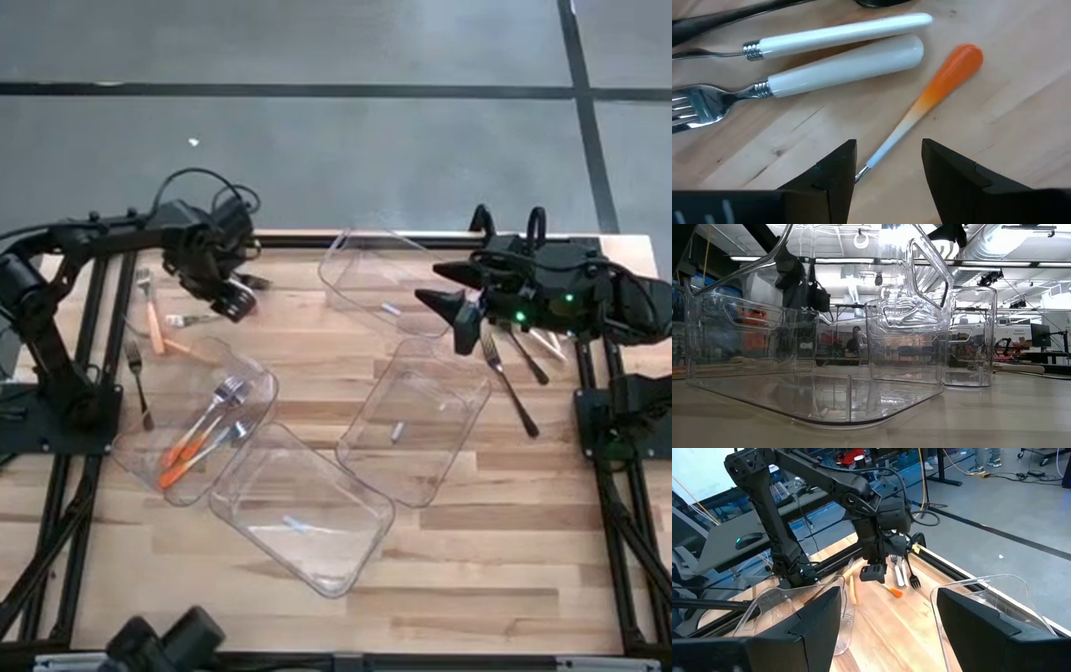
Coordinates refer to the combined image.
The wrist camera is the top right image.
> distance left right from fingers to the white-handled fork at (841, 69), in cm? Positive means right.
-2.7
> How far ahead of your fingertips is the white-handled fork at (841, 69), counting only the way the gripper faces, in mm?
13
